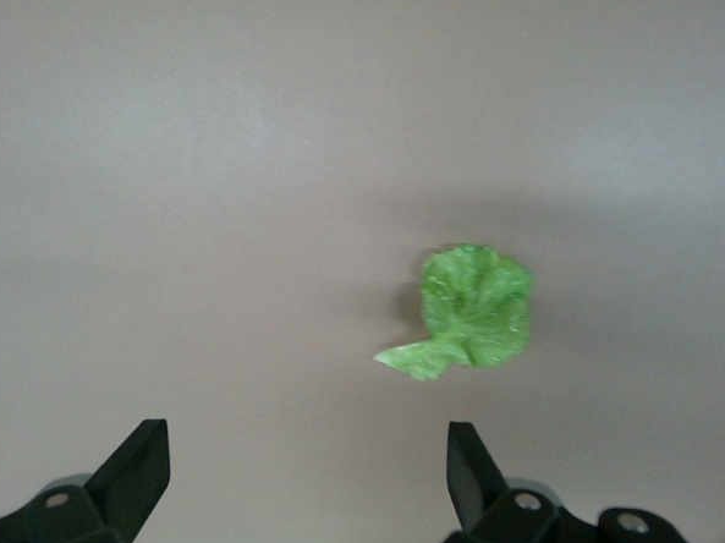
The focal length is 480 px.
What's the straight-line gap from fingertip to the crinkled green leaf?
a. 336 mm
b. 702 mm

a

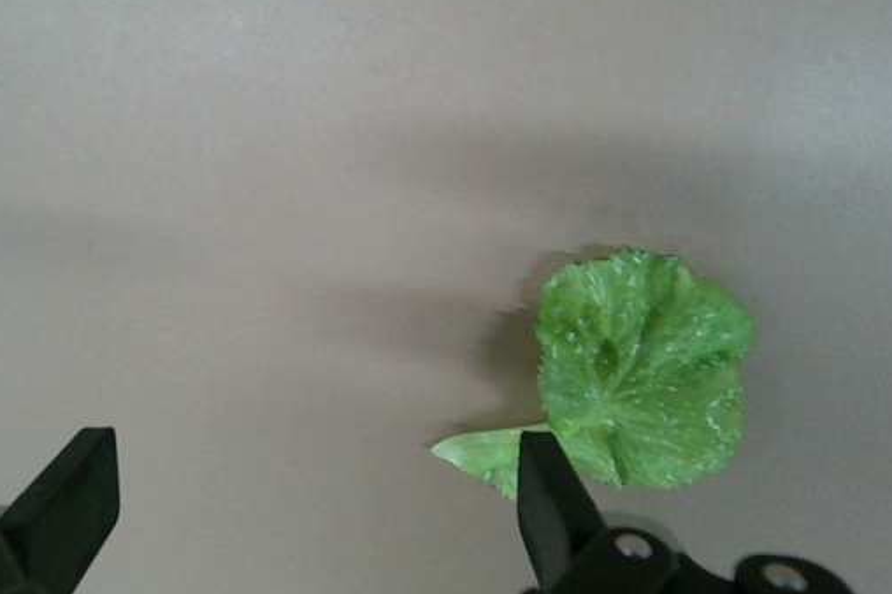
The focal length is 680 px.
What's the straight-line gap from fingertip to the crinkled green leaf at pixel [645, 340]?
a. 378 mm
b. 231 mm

b

